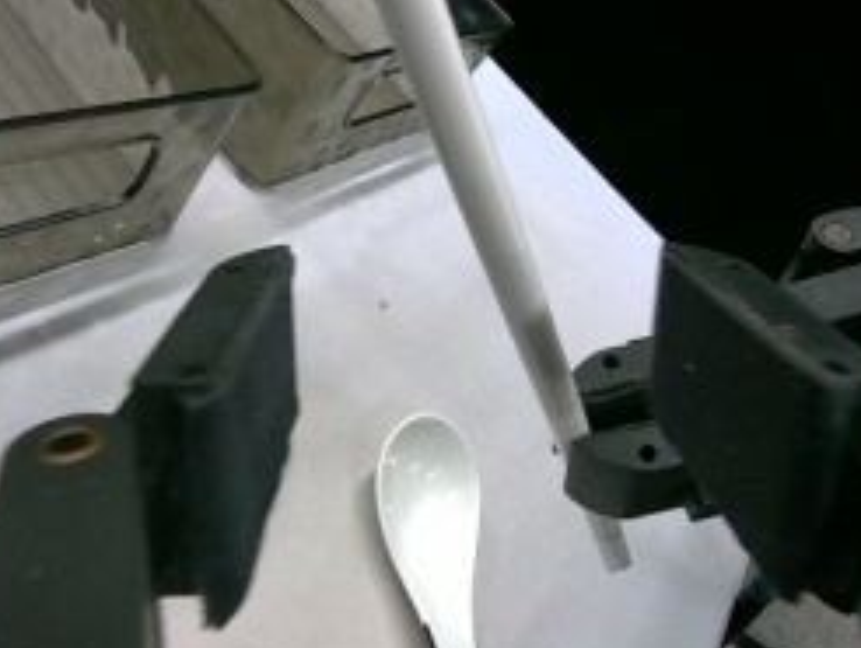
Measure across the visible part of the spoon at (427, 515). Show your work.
Physical size ≈ 6.6 cm
Endpoints: (427, 415), (427, 625)
Size in pixels = 625 − 415 = 210 px
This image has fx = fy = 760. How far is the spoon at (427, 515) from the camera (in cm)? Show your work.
Distance = focal length × physical size / size in pixels = 760 × 6.6 / 210 = 23.9 cm
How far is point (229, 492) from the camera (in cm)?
6.7
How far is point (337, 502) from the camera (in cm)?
25.1
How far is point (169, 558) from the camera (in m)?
0.066
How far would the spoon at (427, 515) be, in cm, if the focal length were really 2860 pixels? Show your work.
Distance = focal length × physical size / size in pixels = 2860 × 6.6 / 210 = 89.9 cm
